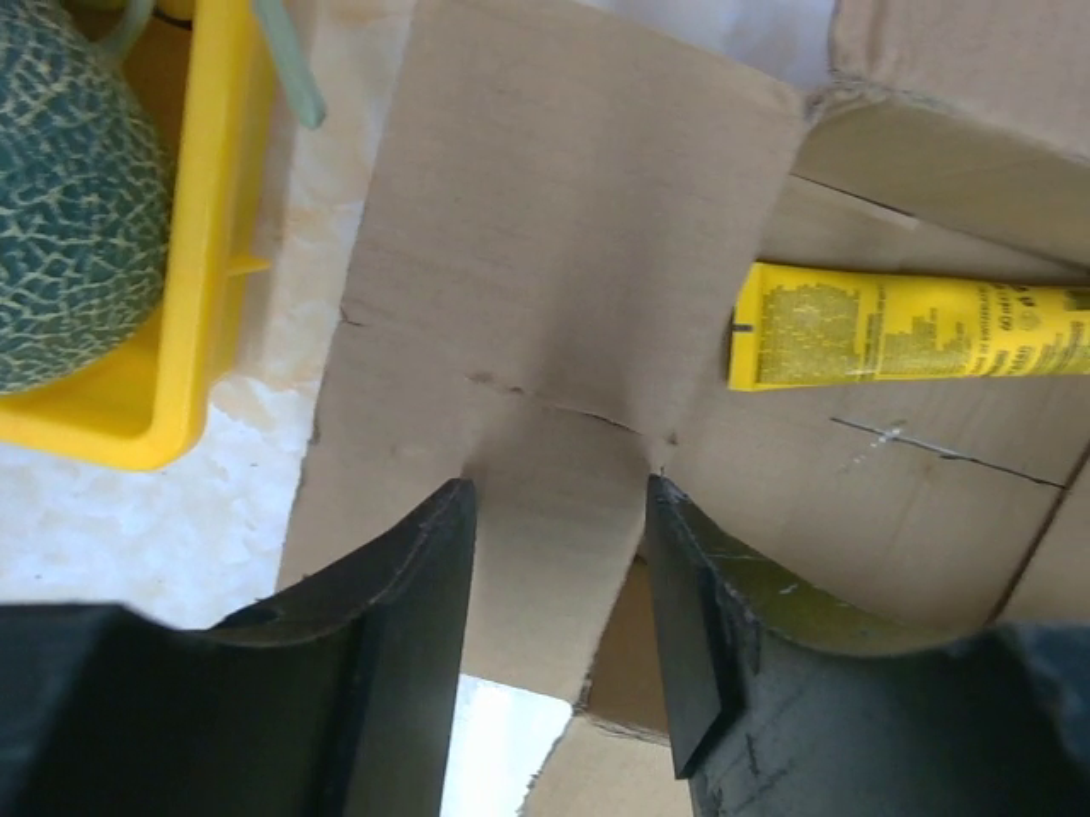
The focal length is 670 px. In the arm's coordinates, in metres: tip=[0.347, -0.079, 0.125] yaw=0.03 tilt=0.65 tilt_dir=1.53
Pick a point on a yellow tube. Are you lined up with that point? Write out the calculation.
Yellow tube: pixel (811, 327)
Where the gripper would land if lowered vertically: (556, 483)
Error right in the image ~ 0.092 m
Error up in the image ~ 0.027 m
Image right, in the arm's axes = (cos(yaw), sin(yaw)) = (cos(0.03), sin(0.03)) = (1.000, 0.030)
Image up, in the arm's axes = (-sin(yaw), cos(yaw)) = (-0.030, 1.000)
Move = error right * image right + error up * image up = 0.092 * (1.000, 0.030) + 0.027 * (-0.030, 1.000) = (0.091, 0.030) m
Target = tip + move = (0.347, -0.079) + (0.091, 0.030) = (0.438, -0.049) m
Distance to move = sqrt(0.091**2 + 0.030**2) = 0.096 m
Lined up (within 0.02 m)? 0.096 >= 0.02, so no
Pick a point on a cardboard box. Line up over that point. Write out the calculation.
Cardboard box: pixel (585, 182)
Where the gripper would land if lowered vertically: (556, 483)
Error right in the image ~ 0.006 m
Error up in the image ~ 0.067 m
Image right, in the arm's axes = (cos(yaw), sin(yaw)) = (cos(0.03), sin(0.03)) = (1.000, 0.030)
Image up, in the arm's axes = (-sin(yaw), cos(yaw)) = (-0.030, 1.000)
Move = error right * image right + error up * image up = 0.006 * (1.000, 0.030) + 0.067 * (-0.030, 1.000) = (0.004, 0.067) m
Target = tip + move = (0.347, -0.079) + (0.004, 0.067) = (0.351, -0.012) m
Distance to move = sqrt(0.004**2 + 0.067**2) = 0.067 m
Lined up to begin with (within 0.02 m)? 0.067 >= 0.02, so no
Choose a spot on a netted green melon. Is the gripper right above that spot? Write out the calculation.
Netted green melon: pixel (86, 169)
Where the gripper would land if lowered vertically: (556, 483)
Error right in the image ~ -0.109 m
Error up in the image ~ 0.074 m
Image right, in the arm's axes = (cos(yaw), sin(yaw)) = (cos(0.03), sin(0.03)) = (1.000, 0.030)
Image up, in the arm's axes = (-sin(yaw), cos(yaw)) = (-0.030, 1.000)
Move = error right * image right + error up * image up = -0.109 * (1.000, 0.030) + 0.074 * (-0.030, 1.000) = (-0.111, 0.071) m
Target = tip + move = (0.347, -0.079) + (-0.111, 0.071) = (0.236, -0.008) m
Distance to move = sqrt((-0.111)**2 + 0.071**2) = 0.132 m
Lined up (within 0.02 m)? 0.132 >= 0.02, so no
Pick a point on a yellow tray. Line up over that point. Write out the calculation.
Yellow tray: pixel (130, 412)
Where the gripper would land if lowered vertically: (556, 483)
Error right in the image ~ -0.132 m
Error up in the image ~ 0.007 m
Image right, in the arm's axes = (cos(yaw), sin(yaw)) = (cos(0.03), sin(0.03)) = (1.000, 0.030)
Image up, in the arm's axes = (-sin(yaw), cos(yaw)) = (-0.030, 1.000)
Move = error right * image right + error up * image up = -0.132 * (1.000, 0.030) + 0.007 * (-0.030, 1.000) = (-0.132, 0.003) m
Target = tip + move = (0.347, -0.079) + (-0.132, 0.003) = (0.215, -0.076) m
Distance to move = sqrt((-0.132)**2 + 0.003**2) = 0.132 m
Lined up to begin with (within 0.02 m)? 0.132 >= 0.02, so no
